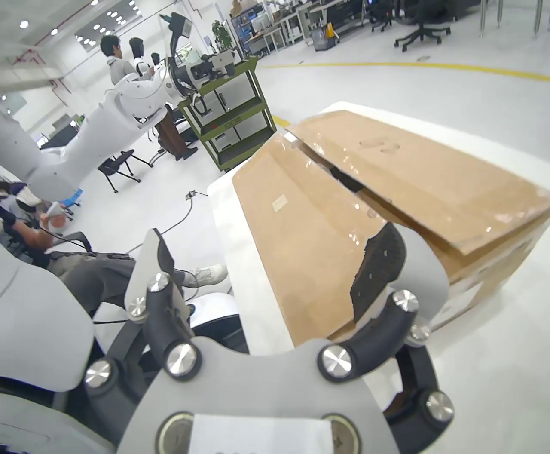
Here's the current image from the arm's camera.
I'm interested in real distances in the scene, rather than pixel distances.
**Question:** Tell me the distance between the point at (75,53) and the point at (372,42). A rough figure will do.
**Answer:** The point at (75,53) and the point at (372,42) are 20 ft apart.

**Question:** Which is at a greater distance from the camera, the point at (104,370) or the point at (75,53)?
**Answer:** Of the point at (104,370) and the point at (75,53), the one farther from the camera is the point at (75,53).

**Question:** what's the real distance the point at (314,53) to the point at (407,73)
A rough figure will do.
**Answer:** From the point at (314,53) to the point at (407,73) it is 10 ft.

